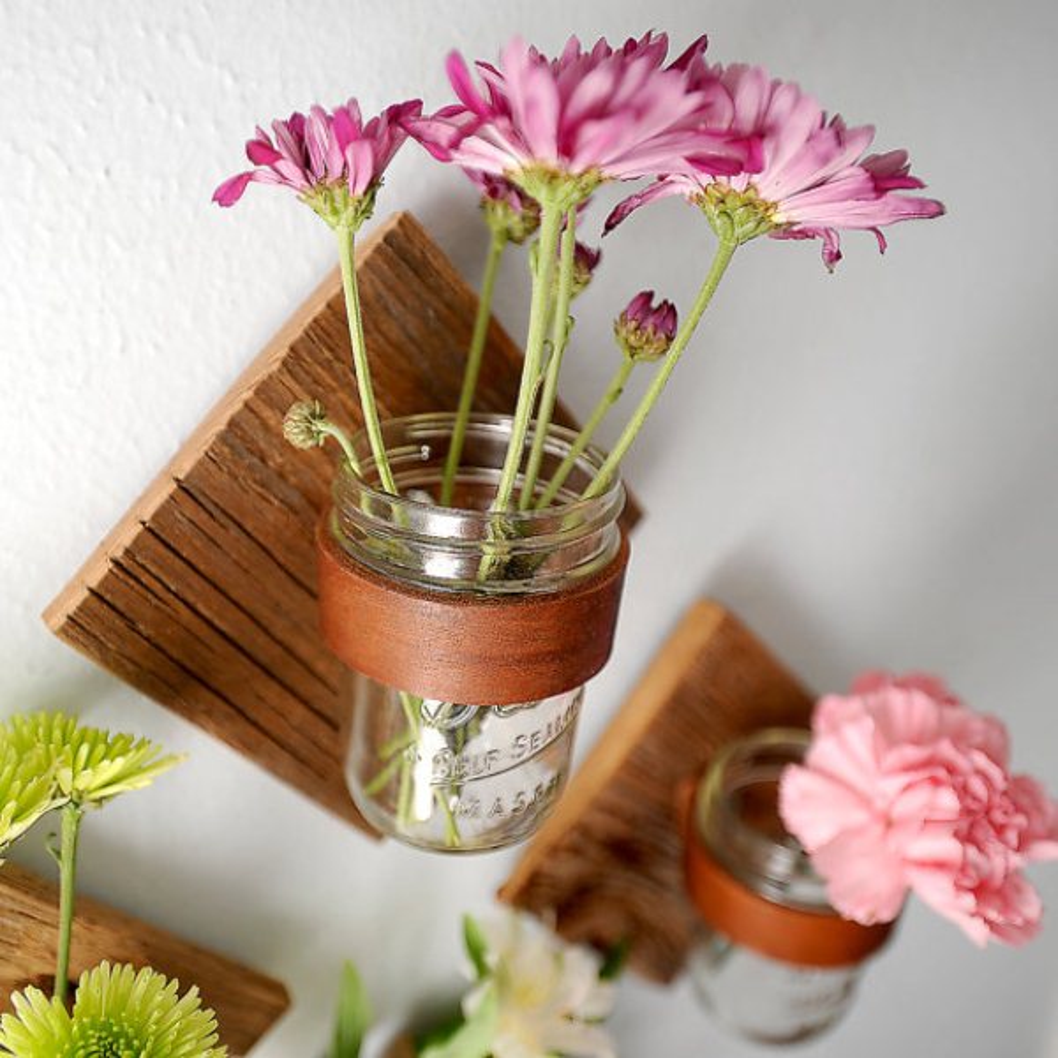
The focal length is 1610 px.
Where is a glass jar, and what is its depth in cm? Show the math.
Pixel: (466, 633)
Opposite edges: (452, 849), (480, 415)
Span in pixels = √((480 - 452)² + (849 - 415)²) = 435 px
True span ≈ 12.6 cm
Distance = focal length · true span / span in pixels = 1610 · 12.6 / 435 = 46.6 cm
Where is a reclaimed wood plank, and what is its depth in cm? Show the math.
Pixel: (261, 515)
Opposite edges: (171, 706), (425, 235)
Span in pixels = √((425 - 171)² + (706 - 235)²) = 535 px
True span ≈ 17.2 cm
Distance = focal length · true span / span in pixels = 1610 · 17.2 / 535 = 51.8 cm
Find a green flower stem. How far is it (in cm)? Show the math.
Pixel: (531, 351)
Opposite edges: (506, 510), (552, 196)
Span in pixels = √((552 - 506)² + (510 - 196)²) = 317 px
True span ≈ 8.1 cm
Distance = focal length · true span / span in pixels = 1610 · 8.1 / 317 = 41.1 cm
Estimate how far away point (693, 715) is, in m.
0.673
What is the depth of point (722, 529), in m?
0.652
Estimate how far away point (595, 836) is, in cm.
68.1
